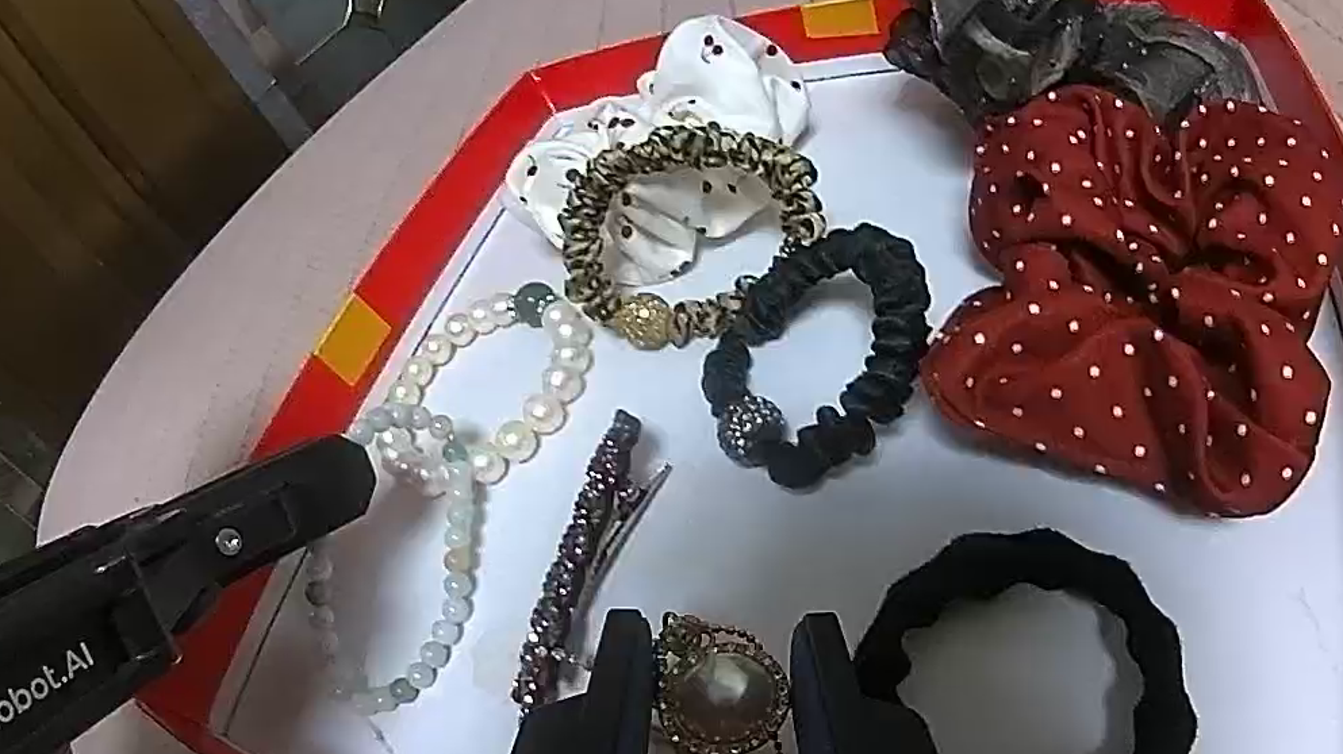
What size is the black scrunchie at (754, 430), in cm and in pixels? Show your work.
Actual size ≈ 5.2 cm
Opposite edges: (762, 464), (886, 231)
Size in the image = √((886 - 762)² + (464 - 231)²) = 264 px
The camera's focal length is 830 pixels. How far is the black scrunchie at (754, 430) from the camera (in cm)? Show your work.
Distance = focal length · actual size / size in the image = 830 · 5.2 / 264 = 16.3 cm
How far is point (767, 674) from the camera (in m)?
0.119
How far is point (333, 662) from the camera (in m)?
0.182
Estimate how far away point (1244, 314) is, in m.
0.110
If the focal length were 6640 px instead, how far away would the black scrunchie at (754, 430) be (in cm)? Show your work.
Distance = focal length · actual size / size in the image = 6640 · 5.2 / 264 = 130.8 cm
